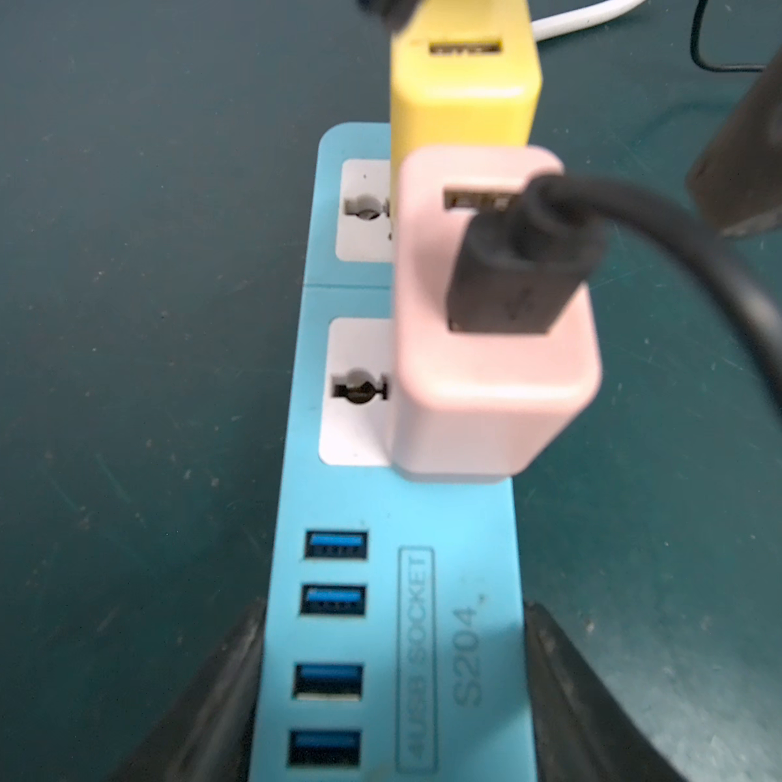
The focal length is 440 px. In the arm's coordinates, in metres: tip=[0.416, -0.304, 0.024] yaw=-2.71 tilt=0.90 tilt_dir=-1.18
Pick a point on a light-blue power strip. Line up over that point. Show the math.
Light-blue power strip: pixel (433, 718)
Where the gripper would land: (396, 630)
Offset right in the picture: about 0.005 m
Offset up in the picture: about -0.012 m
Picture right, in the arm's axes = (cos(yaw), sin(yaw)) = (cos(-2.71), sin(-2.71)) = (-0.908, -0.418)
Picture up, in the arm's axes = (-sin(yaw), cos(yaw)) = (0.418, -0.908)
Move = offset right * picture right + offset up * picture up = 0.005 * (-0.908, -0.418) + (-0.012) * (0.418, -0.908) = (-0.010, 0.009) m
New position = tip + move = (0.416, -0.304) + (-0.010, 0.009) = (0.406, -0.295) m
Length of the move = sqrt((-0.010)^2 + 0.009^2) = 0.013 m
Lined up before moving (within 0.02 m)? 0.013 < 0.02, so yes
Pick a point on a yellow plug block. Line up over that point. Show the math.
Yellow plug block: pixel (464, 88)
Where the gripper would land: (396, 630)
Offset right in the picture: about 0.009 m
Offset up in the picture: about 0.076 m
Picture right, in the arm's axes = (cos(yaw), sin(yaw)) = (cos(-2.71), sin(-2.71)) = (-0.908, -0.418)
Picture up, in the arm's axes = (-sin(yaw), cos(yaw)) = (0.418, -0.908)
Move = offset right * picture right + offset up * picture up = 0.009 * (-0.908, -0.418) + 0.076 * (0.418, -0.908) = (0.024, -0.073) m
New position = tip + move = (0.416, -0.304) + (0.024, -0.073) = (0.440, -0.377) m
Length of the move = sqrt(0.024^2 + (-0.073)^2) = 0.077 m
Lined up before moving (within 0.02 m)? 0.077 >= 0.02, so no
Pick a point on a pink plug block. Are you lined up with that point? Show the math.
Pink plug block: pixel (486, 397)
Where the gripper would land: (396, 630)
Offset right in the picture: about 0.010 m
Offset up in the picture: about 0.029 m
Picture right, in the arm's axes = (cos(yaw), sin(yaw)) = (cos(-2.71), sin(-2.71)) = (-0.908, -0.418)
Picture up, in the arm's axes = (-sin(yaw), cos(yaw)) = (0.418, -0.908)
Move = offset right * picture right + offset up * picture up = 0.010 * (-0.908, -0.418) + 0.029 * (0.418, -0.908) = (0.003, -0.031) m
New position = tip + move = (0.416, -0.304) + (0.003, -0.031) = (0.419, -0.335) m
Length of the move = sqrt(0.003^2 + (-0.031)^2) = 0.031 m
Lined up (within 0.02 m)? 0.031 >= 0.02, so no
